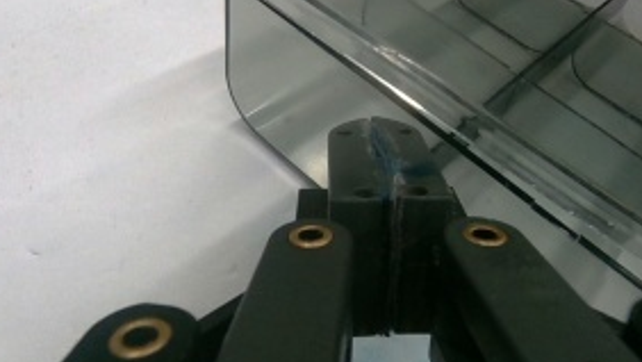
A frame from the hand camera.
1. From the camera, how far is the point at (233,121)?
15.0 centimeters
2. From the camera, how far is the box near (545,92)?
18.4 centimeters
3. From the camera, how far is the point at (267,276)?
6.7 centimeters
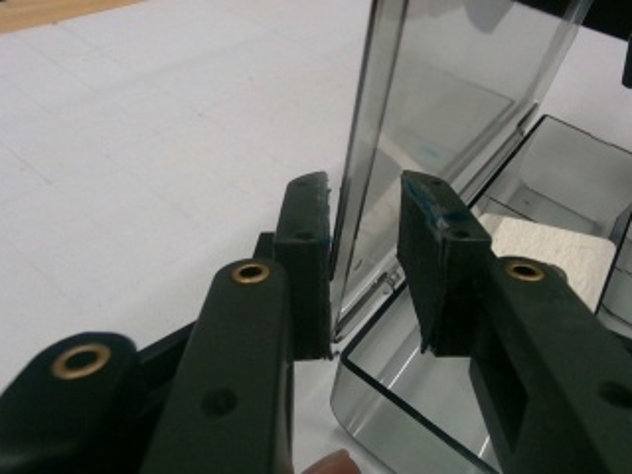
4. From the camera, how far is the point at (316,407)?
15.2 centimeters
5. From the camera, how far is the point at (46,172)?
21.7 centimeters
6. From the camera, how far is the point at (457,378)?
16.3 centimeters
